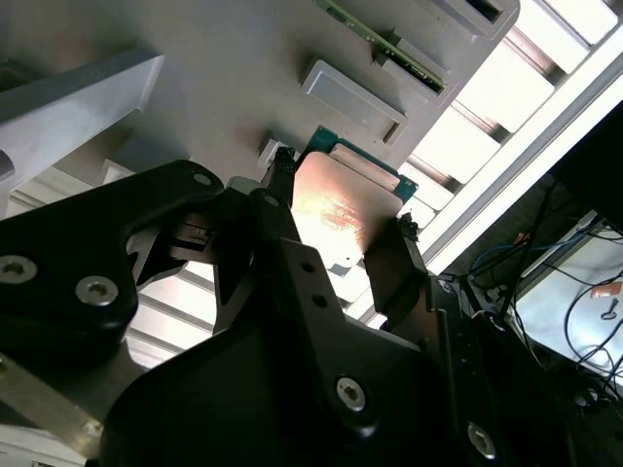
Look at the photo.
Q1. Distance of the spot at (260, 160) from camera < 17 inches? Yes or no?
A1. yes

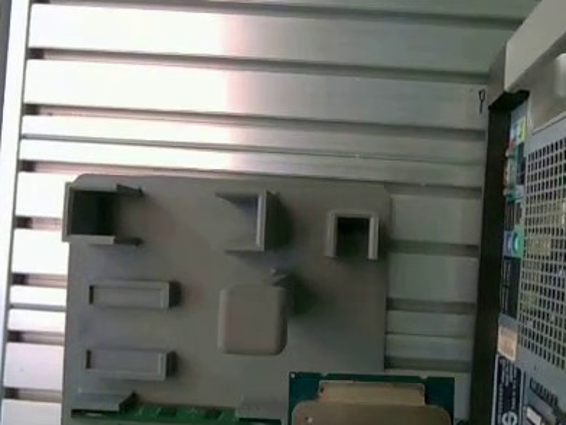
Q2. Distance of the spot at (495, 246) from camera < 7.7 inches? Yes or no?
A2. no

